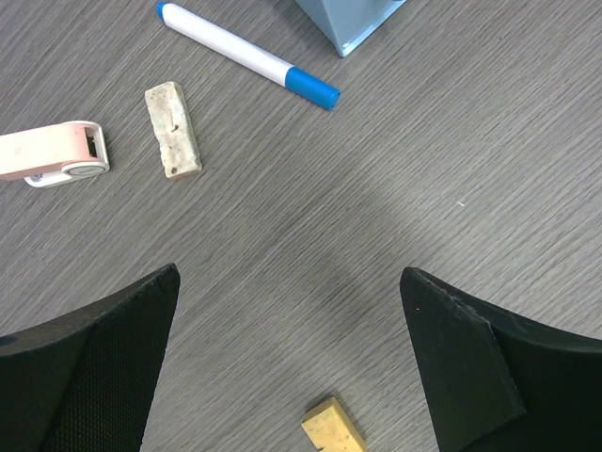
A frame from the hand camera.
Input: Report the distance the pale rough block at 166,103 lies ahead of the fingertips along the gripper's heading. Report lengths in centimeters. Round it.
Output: about 11 centimeters
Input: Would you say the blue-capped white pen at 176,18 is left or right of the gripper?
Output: left
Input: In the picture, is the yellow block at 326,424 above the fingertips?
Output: no
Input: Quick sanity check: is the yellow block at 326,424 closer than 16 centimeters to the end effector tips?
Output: yes
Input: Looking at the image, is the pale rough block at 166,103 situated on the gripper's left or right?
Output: left
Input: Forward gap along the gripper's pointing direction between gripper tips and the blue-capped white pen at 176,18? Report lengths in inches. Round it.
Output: about 6 inches
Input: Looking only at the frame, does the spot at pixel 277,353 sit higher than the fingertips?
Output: no
